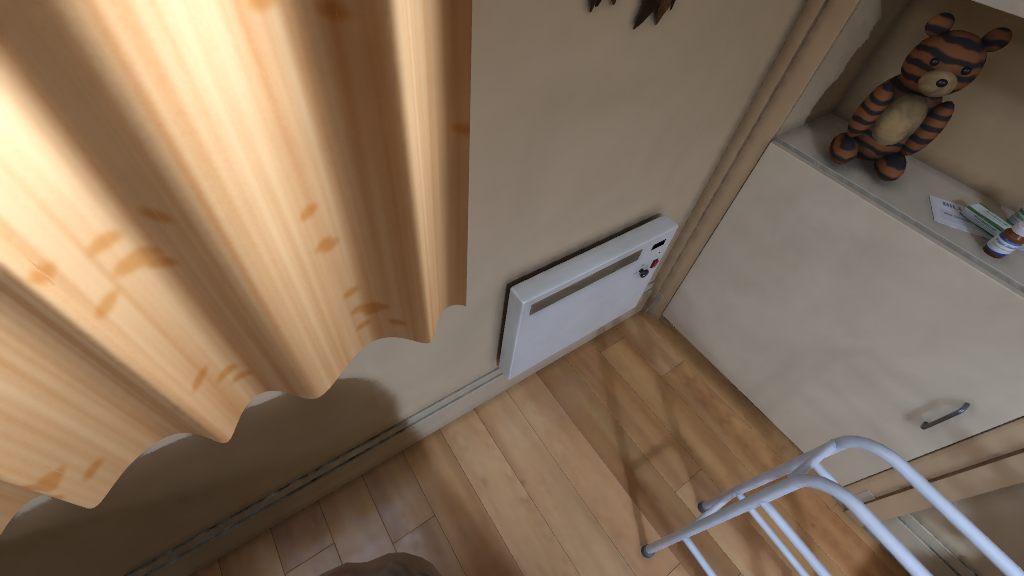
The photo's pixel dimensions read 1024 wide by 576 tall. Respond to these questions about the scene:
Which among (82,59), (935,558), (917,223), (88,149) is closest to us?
(82,59)

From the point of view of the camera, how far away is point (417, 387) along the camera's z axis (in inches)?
49.09

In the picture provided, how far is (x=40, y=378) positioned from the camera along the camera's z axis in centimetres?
49.0

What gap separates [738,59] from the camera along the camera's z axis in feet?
3.347

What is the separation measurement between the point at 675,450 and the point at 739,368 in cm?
38.7

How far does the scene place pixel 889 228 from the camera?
1054 millimetres

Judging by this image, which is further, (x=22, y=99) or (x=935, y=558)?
(x=935, y=558)

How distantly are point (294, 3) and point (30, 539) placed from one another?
1052mm

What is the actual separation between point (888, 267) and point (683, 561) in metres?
1.017

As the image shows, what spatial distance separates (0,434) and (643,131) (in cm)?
113.3

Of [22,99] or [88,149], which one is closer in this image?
[22,99]

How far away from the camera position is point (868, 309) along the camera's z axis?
1165mm

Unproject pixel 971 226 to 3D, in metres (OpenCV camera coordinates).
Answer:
(1.082, -0.145, 1.026)

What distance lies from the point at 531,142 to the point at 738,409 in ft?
4.653

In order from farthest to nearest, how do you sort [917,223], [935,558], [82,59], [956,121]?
[935,558]
[956,121]
[917,223]
[82,59]

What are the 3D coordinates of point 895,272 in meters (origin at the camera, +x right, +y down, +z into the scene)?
(0.950, -0.038, 1.080)

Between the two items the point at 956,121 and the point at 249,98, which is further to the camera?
the point at 956,121

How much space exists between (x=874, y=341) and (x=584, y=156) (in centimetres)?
96.5

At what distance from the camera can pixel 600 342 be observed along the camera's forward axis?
181.7 cm

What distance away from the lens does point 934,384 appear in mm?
1106

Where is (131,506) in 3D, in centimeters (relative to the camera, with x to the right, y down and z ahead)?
(-77.0, 44.2, 88.3)

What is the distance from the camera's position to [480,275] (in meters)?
1.029

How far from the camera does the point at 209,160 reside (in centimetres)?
38.5
